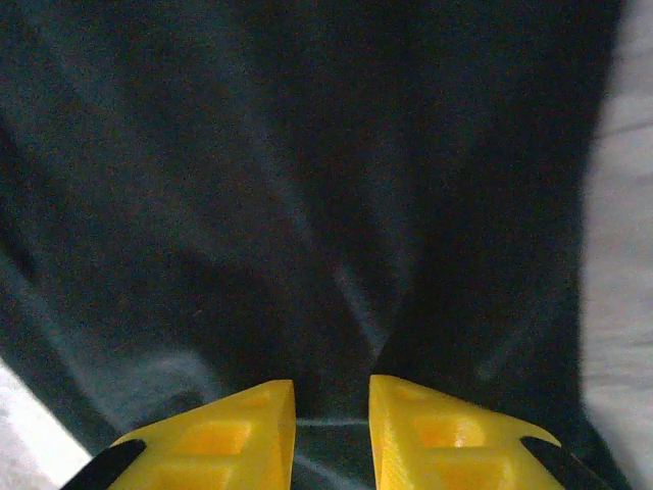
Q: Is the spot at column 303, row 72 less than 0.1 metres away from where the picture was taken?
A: Yes.
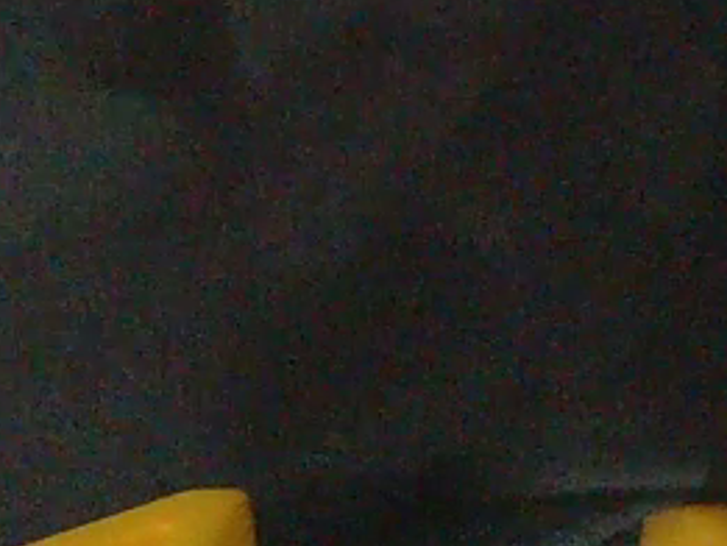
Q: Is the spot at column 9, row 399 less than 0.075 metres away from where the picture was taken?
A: No.
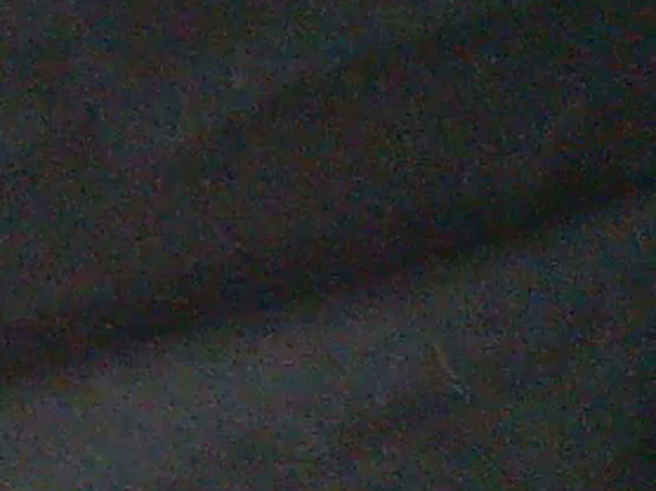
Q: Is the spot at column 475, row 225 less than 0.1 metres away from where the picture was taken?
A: No.
